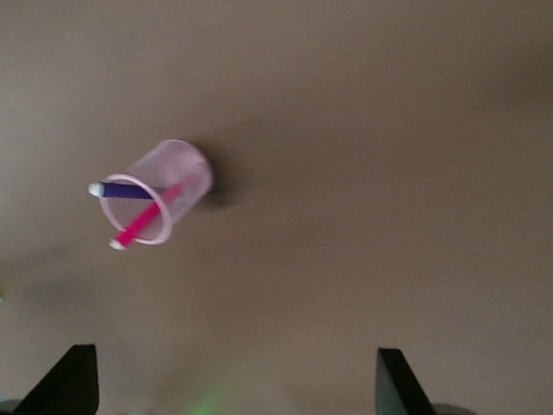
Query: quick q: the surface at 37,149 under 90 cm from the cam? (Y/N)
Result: Y
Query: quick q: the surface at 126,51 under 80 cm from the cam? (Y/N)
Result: Y
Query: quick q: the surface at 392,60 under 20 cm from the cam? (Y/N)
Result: N
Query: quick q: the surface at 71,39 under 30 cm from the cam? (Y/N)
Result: N
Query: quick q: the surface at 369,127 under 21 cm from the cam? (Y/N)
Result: N
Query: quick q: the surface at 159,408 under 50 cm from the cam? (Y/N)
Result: N
